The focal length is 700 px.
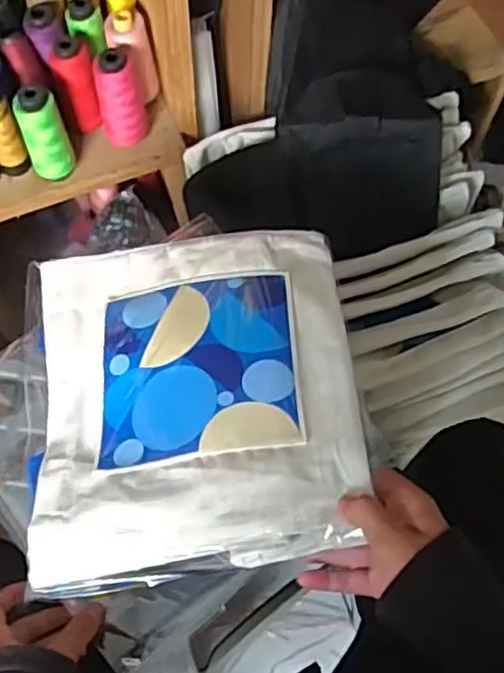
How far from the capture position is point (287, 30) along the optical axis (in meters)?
0.819

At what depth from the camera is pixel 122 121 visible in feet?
2.803

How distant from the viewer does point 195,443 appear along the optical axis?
1.607ft

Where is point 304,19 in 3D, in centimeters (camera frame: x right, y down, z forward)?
(5.5, -34.4, 81.7)

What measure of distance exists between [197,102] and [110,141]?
0.118 meters

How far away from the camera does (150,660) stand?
0.497 metres

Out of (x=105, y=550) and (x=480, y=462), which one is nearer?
(x=105, y=550)

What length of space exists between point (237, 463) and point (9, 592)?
20.5cm

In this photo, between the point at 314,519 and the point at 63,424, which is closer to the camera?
the point at 314,519

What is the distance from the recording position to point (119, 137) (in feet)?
2.860

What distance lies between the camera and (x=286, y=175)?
0.775 meters

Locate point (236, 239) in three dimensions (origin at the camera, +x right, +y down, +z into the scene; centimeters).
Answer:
(-1.4, -8.0, 60.5)

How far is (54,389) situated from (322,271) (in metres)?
0.241

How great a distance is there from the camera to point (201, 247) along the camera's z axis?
1.972 feet

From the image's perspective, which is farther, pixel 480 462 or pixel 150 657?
pixel 480 462

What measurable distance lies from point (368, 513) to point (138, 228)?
757 mm

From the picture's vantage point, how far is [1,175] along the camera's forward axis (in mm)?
857

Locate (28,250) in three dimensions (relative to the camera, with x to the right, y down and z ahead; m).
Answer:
(-0.356, -0.134, 1.106)

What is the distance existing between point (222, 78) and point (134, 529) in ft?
2.141

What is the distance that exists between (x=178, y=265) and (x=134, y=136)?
0.343m

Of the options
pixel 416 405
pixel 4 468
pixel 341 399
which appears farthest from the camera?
pixel 416 405

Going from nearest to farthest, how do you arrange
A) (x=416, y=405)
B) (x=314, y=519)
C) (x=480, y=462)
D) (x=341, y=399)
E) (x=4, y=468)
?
(x=314, y=519)
(x=341, y=399)
(x=4, y=468)
(x=480, y=462)
(x=416, y=405)

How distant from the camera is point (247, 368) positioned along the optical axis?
513 millimetres
